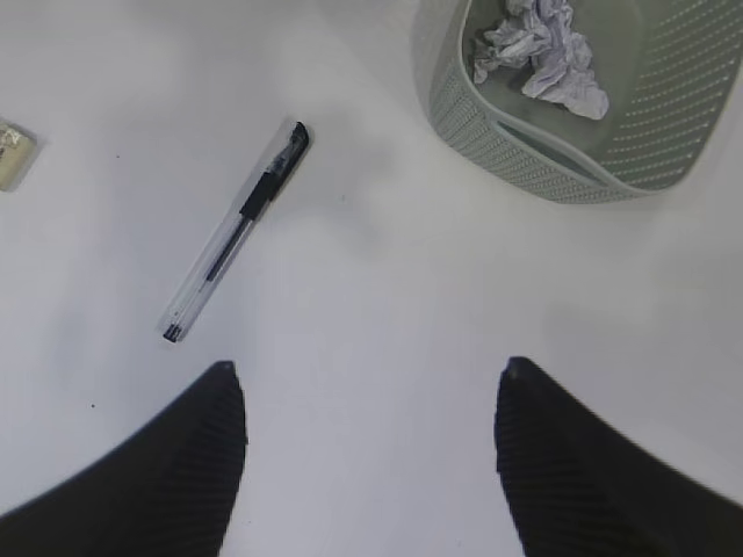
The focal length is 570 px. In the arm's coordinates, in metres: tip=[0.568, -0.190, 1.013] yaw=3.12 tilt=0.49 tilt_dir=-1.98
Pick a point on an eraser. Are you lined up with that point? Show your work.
Eraser: pixel (13, 154)
Spot straight below the gripper: (286, 309)
Error right in the image: about -0.145 m
Error up in the image: about 0.087 m
Image right, in the arm's axes = (cos(yaw), sin(yaw)) = (cos(3.12), sin(3.12)) = (-1.000, 0.022)
Image up, in the arm's axes = (-sin(yaw), cos(yaw)) = (-0.022, -1.000)
Move = error right * image right + error up * image up = -0.145 * (-1.000, 0.022) + 0.087 * (-0.022, -1.000) = (0.143, -0.090) m
New position = tip + move = (0.568, -0.190) + (0.143, -0.090) = (0.711, -0.280) m
Length of the move = sqrt(0.143^2 + (-0.090)^2) = 0.169 m
Lined up (within 0.02 m)? 0.169 >= 0.02, so no
